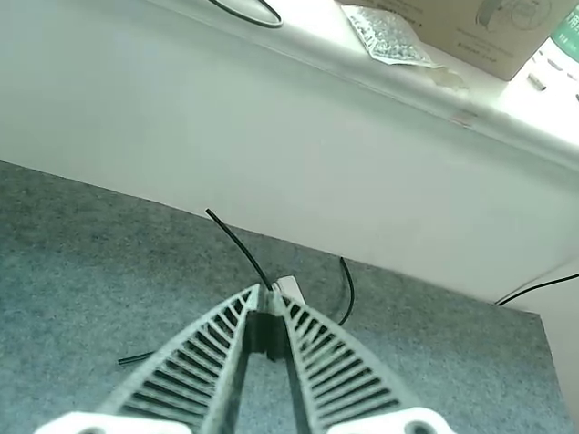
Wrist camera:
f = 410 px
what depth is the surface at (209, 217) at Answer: about 19.7 inches
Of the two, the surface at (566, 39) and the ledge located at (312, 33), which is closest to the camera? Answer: the ledge located at (312, 33)
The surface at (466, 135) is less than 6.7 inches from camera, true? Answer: no
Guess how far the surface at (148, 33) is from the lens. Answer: about 13.2 inches
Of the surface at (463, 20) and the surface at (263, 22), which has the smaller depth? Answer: the surface at (263, 22)
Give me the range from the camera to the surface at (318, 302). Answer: about 18.8 inches
